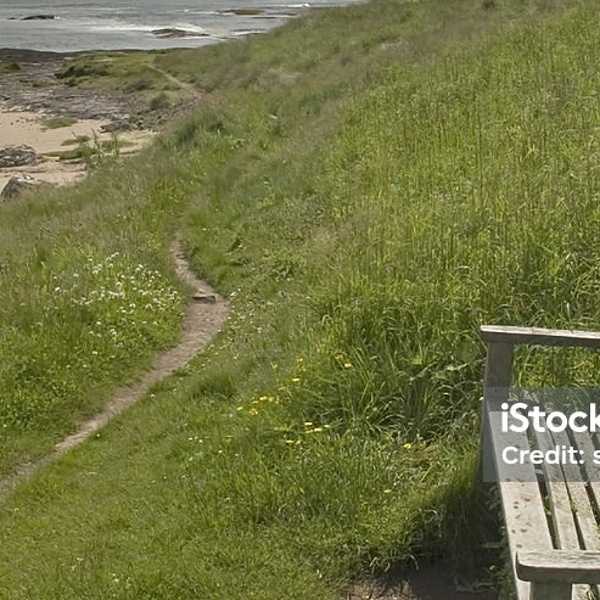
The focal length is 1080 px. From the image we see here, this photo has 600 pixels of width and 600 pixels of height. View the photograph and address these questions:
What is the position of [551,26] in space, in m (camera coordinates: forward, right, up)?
(16.35, 3.91, 4.24)

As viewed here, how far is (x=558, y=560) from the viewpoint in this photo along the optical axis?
10.6 feet

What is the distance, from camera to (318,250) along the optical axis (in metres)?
9.59

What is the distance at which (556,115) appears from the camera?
1028 cm

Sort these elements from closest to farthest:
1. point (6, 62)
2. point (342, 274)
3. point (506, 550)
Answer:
point (506, 550) → point (342, 274) → point (6, 62)

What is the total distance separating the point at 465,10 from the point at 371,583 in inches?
966

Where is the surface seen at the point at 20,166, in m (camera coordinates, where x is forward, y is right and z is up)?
(30.65, -7.84, 3.78)

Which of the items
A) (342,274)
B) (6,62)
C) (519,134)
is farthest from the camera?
(6,62)

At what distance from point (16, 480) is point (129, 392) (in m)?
1.63

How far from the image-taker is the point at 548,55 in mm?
13480

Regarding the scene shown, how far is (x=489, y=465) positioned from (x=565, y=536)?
40.2 inches

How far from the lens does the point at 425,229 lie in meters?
7.83

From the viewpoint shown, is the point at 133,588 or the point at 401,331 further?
the point at 401,331

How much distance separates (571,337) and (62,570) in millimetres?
2818

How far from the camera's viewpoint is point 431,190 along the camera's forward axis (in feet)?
30.1

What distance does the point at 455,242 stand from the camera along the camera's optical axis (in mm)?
7255

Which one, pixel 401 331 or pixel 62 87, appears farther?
pixel 62 87

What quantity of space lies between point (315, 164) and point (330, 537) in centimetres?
791

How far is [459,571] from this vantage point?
532cm

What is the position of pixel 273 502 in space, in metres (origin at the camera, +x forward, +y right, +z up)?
(5.91, -0.14, -1.08)

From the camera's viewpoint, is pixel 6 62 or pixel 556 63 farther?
pixel 6 62

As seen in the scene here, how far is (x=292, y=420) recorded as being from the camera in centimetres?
657

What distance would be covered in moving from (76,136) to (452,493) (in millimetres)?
27151
